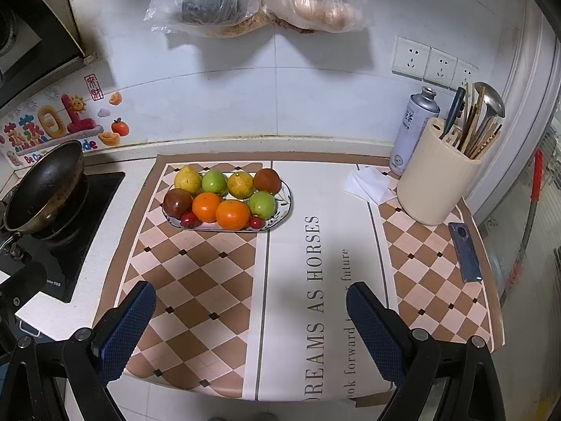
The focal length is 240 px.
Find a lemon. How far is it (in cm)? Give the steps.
Location: (187, 178)
Edges: (176, 174), (201, 183)
Size in the image = sqrt((201 - 176)**2 + (183 - 174)**2) = 27 px
Real size ~ 5.8 cm
Distance from the camera = focal length * real size / size in the image = 240 * 5.8 / 27 = 51.6 cm
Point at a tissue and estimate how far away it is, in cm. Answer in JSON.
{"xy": [368, 185], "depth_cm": 50.0}
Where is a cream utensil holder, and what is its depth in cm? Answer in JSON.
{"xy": [439, 178], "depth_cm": 35.2}
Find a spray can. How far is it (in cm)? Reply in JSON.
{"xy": [414, 127], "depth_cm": 42.0}
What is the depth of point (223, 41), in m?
0.39
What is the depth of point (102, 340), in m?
0.07
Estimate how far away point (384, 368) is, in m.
0.07
